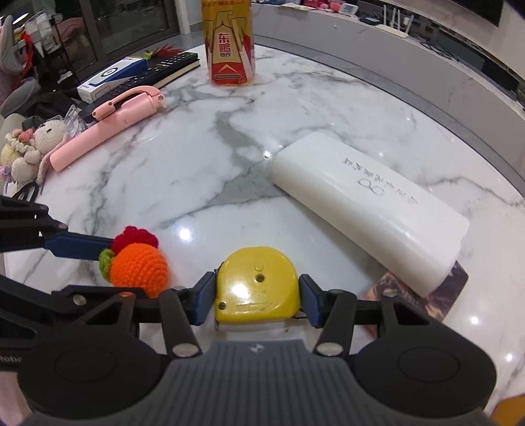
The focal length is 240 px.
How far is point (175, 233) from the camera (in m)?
0.190
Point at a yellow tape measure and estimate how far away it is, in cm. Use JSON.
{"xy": [259, 283], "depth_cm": 12.7}
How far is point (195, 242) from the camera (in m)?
0.188
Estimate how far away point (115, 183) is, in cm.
21.1
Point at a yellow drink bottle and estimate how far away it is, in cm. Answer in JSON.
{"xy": [230, 42], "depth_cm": 26.3}
